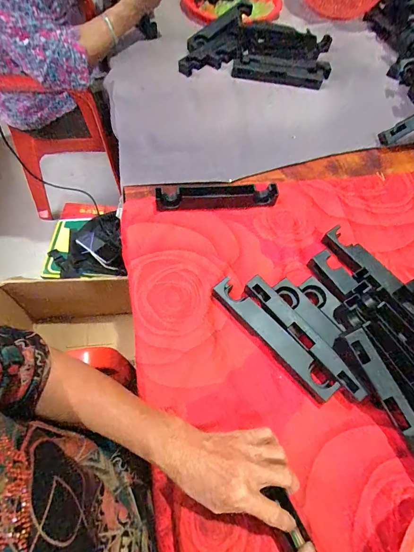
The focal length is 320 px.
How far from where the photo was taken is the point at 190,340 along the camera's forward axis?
0.413 metres

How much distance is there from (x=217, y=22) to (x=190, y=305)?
2.306 feet

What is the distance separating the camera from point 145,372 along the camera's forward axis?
1.297ft

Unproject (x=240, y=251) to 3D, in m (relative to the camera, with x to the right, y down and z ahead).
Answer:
(0.052, -0.038, 0.488)

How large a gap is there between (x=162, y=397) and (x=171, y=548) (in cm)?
17.1

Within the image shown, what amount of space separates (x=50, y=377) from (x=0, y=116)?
83.0cm

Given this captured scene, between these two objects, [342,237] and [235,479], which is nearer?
[235,479]

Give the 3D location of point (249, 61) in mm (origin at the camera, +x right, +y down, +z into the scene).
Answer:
(94, -470, 695)

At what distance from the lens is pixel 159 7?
0.747 m

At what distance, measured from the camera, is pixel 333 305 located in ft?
1.408

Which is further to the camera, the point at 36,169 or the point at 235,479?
the point at 36,169

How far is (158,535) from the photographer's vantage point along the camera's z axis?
36.3 cm

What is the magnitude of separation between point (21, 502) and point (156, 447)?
140mm

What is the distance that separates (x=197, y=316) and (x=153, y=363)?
8.3 cm

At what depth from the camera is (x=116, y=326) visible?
1004mm

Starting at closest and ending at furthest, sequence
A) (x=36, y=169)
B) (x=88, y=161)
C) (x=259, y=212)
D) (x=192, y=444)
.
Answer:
1. (x=192, y=444)
2. (x=259, y=212)
3. (x=36, y=169)
4. (x=88, y=161)

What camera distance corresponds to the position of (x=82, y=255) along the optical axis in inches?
37.17

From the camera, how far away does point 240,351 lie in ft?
1.354

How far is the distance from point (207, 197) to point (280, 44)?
1.578ft

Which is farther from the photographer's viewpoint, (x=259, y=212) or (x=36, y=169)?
(x=36, y=169)

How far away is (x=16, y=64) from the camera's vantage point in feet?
2.198

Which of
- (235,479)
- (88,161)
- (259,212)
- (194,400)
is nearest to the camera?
(235,479)

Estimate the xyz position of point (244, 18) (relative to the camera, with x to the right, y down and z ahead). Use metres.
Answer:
(0.089, -0.617, 0.760)
